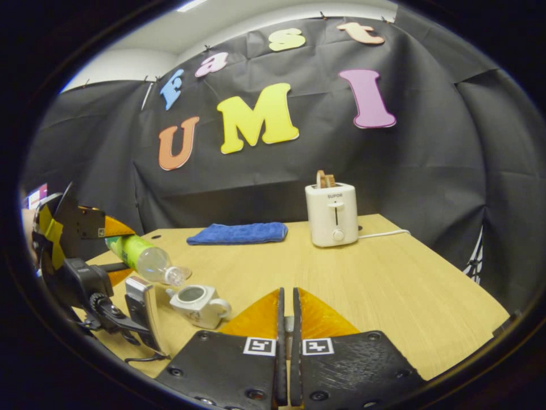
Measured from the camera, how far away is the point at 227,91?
711 millimetres

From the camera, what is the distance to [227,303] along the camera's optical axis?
196 mm

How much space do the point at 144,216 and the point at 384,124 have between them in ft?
4.607

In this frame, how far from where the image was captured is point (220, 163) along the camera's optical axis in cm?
76.5

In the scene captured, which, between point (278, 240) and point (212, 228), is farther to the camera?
point (212, 228)

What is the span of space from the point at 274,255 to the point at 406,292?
320mm

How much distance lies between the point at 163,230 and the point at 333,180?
905 millimetres

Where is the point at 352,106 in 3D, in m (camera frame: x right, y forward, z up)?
(0.273, 0.514, 0.404)

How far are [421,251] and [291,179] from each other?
0.514 metres

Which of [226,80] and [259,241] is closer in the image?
[259,241]

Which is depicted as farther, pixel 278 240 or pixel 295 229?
pixel 295 229

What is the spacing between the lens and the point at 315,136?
60.4 centimetres

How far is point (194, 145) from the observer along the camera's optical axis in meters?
0.806

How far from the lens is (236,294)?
0.929 ft

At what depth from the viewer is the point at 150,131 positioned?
2.973 ft

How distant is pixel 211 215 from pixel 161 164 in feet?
1.630

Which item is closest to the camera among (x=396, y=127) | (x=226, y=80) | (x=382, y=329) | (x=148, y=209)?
(x=382, y=329)

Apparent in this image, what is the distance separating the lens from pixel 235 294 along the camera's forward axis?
0.284 meters

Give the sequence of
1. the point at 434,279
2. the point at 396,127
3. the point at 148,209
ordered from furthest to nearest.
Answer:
the point at 148,209
the point at 396,127
the point at 434,279

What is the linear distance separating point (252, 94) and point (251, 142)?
0.271m

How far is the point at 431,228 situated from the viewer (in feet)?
1.596

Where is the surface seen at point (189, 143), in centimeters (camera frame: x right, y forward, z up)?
(-43.5, 81.4, 35.8)

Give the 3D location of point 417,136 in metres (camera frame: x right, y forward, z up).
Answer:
(0.506, 0.450, 0.286)
